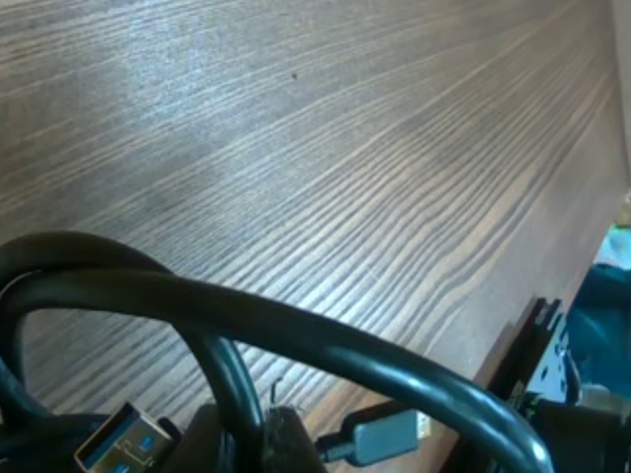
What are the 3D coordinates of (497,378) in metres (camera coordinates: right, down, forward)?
(0.138, 0.108, 0.508)

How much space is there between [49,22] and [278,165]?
12.4cm

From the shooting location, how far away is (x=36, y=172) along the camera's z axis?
197mm

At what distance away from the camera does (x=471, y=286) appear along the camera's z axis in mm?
474

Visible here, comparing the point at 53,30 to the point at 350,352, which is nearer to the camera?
the point at 350,352

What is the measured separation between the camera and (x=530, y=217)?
1.872 feet

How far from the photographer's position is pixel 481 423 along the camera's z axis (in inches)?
3.31

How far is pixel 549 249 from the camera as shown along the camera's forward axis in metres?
0.62

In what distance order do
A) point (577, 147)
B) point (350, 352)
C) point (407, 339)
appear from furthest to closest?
point (577, 147), point (407, 339), point (350, 352)

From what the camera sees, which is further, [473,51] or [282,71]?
[473,51]

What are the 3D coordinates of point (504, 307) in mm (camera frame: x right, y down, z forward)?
(150, 56, 527)

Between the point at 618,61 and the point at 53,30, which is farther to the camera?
the point at 618,61

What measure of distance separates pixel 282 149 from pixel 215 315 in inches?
8.80

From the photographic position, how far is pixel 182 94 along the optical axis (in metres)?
0.25

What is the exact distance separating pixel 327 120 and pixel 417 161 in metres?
0.10

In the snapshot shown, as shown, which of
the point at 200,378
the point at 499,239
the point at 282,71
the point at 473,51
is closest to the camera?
the point at 200,378

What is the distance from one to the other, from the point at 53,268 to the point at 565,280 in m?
0.63

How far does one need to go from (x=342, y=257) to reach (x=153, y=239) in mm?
129

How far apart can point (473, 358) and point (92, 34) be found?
36.5 centimetres

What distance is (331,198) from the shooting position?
0.33 m

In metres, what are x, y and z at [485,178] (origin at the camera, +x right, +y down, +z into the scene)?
(0.126, -0.044, 0.491)

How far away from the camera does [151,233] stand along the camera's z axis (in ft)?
0.77

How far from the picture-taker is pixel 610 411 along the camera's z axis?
0.46 metres
